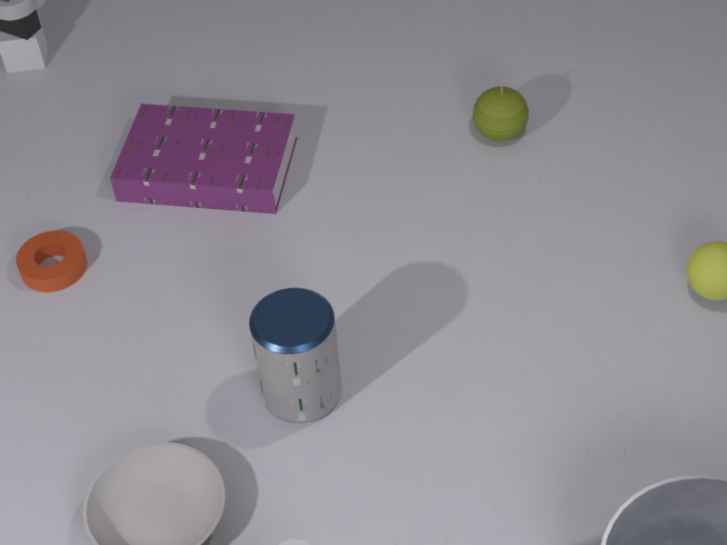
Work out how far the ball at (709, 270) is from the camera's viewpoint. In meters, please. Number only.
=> 1.15
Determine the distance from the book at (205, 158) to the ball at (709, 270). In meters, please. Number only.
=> 0.53
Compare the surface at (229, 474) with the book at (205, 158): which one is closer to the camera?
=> surface at (229, 474)
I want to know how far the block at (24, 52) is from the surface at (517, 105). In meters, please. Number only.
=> 0.59
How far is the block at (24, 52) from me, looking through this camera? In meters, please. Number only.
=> 1.46
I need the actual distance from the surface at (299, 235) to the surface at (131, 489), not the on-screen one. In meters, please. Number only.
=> 0.33
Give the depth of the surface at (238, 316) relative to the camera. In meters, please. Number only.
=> 1.20
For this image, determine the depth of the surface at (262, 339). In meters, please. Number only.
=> 1.04
